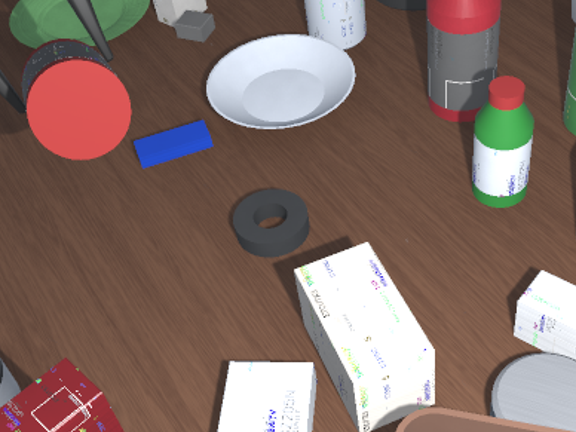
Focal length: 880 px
nearer the camera, point [248, 394] or point [411, 2] = point [248, 394]
d(the bottle near [462, 33], the block near [172, 144]) (mm) = 308
the bottle near [462, 33] camera depth (mm) = 821
nearer to lens (point [554, 103] / point [270, 33]) = point [554, 103]
the block near [172, 144] observed depth (mm) = 907
measured depth of point [505, 43] (mm) = 978
distance from camera to point [355, 14] (mm) = 973
